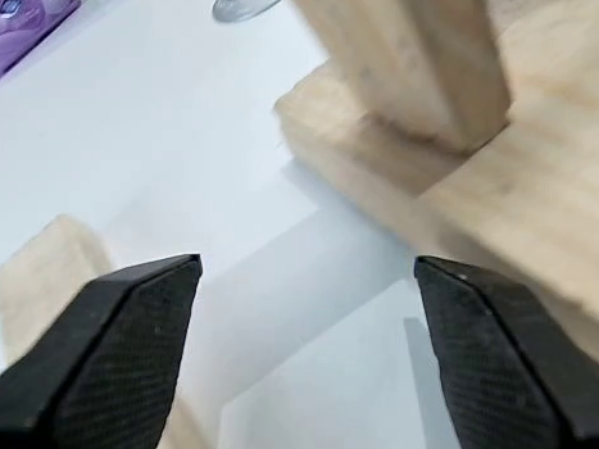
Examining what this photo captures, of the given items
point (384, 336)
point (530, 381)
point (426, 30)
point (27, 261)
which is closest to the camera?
point (530, 381)

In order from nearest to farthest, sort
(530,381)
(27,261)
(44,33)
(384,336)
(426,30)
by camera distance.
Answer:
1. (530,381)
2. (426,30)
3. (384,336)
4. (27,261)
5. (44,33)

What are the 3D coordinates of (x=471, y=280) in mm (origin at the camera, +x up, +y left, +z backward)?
(-11, -33, -74)

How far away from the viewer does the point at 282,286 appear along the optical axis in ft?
0.412

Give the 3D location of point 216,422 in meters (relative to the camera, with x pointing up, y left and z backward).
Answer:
(-0.057, 0.024, -0.110)

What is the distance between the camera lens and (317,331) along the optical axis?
113 millimetres

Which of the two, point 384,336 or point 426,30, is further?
point 384,336

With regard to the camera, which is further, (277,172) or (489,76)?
(277,172)

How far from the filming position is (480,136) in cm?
9.3

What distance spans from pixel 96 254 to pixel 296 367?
8.2cm

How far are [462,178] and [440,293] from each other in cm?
2.9

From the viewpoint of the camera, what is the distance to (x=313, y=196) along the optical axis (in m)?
0.142

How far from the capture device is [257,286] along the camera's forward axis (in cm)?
12.9

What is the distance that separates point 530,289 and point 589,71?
0.059 m

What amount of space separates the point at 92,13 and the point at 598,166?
0.432 metres

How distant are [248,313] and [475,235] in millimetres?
73

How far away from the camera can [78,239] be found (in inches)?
5.47

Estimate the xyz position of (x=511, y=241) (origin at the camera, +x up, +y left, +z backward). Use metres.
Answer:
(-0.004, -0.044, -0.080)

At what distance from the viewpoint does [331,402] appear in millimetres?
101

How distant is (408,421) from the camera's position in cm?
9.2

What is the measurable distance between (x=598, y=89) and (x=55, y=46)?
41.5 centimetres

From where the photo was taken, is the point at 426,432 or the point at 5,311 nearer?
the point at 426,432

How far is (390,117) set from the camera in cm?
10.8
